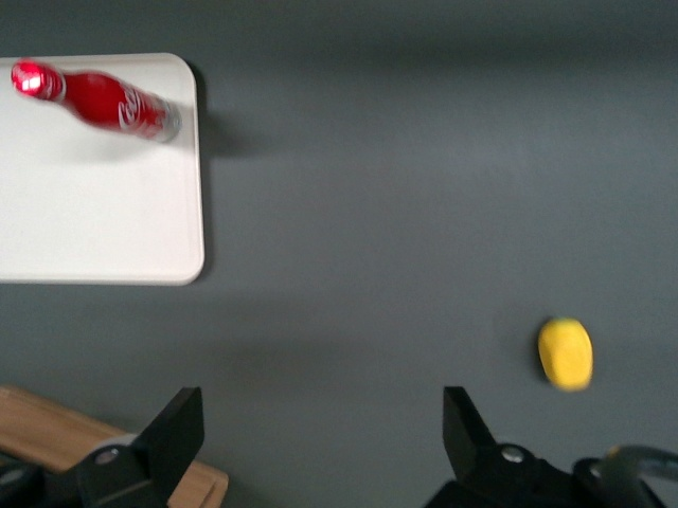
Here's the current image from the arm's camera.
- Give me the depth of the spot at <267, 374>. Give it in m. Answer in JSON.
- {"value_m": 0.519}
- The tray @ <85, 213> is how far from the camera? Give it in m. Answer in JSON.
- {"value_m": 0.505}
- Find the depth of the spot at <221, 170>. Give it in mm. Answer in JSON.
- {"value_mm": 488}
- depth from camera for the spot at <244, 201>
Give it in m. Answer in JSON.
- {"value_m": 0.491}
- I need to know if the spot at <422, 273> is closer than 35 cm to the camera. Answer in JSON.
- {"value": false}
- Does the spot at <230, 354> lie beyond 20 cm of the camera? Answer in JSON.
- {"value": true}
